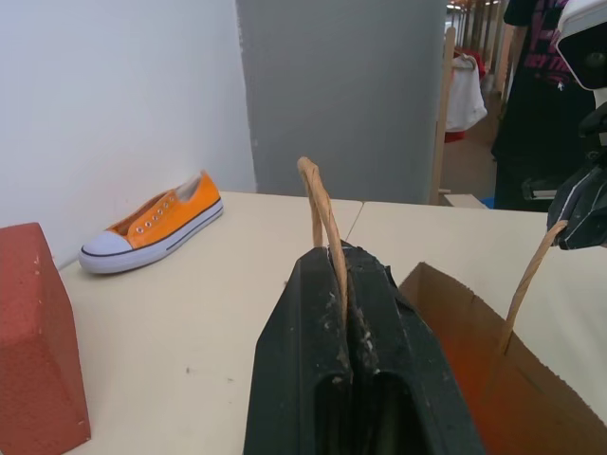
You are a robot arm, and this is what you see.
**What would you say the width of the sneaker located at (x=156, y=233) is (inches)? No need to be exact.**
3 inches

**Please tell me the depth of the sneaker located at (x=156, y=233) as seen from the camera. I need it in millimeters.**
527 millimeters

